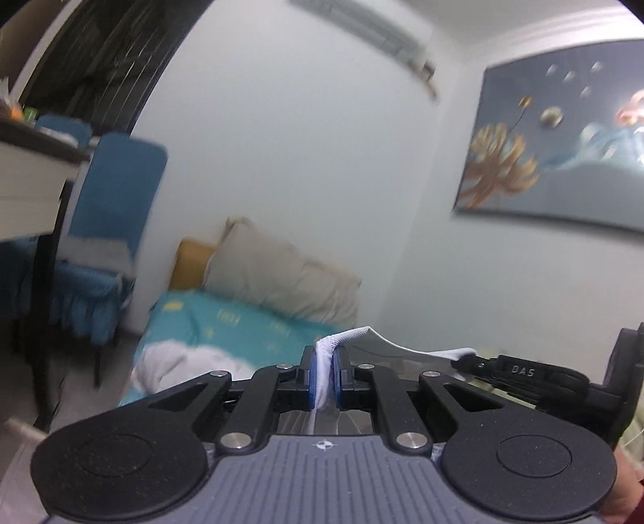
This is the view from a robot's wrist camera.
Operator: Give an estimate of the distance between the spot at (x=258, y=276) and the spot at (x=267, y=229). I need it in cm. Format: JSON
Robot: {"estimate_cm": 28.9}
Operator: how far away is the grey pillow located at (x=282, y=282) from the teal sheet located at (x=226, y=323)
I need it in cm. Format: JSON
Robot: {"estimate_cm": 34.2}
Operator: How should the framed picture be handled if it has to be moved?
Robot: Hold it by its edges with both hands and avoid pressing on the decorated surface.
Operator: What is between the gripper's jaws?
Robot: A piece of white cloth
Operator: Can you tell how far the grey pillow located at (x=282, y=282) is from the camera? I need it in cm. Format: JSON
Robot: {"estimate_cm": 120.6}
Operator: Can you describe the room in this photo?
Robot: It is a room with pale walls, a wall-mounted air conditioner and a large floral picture. Cushions rest at the end of a low bed or couch, and a blue-covered chair stands to the left by a table or counter. A black gripper fills the foreground.
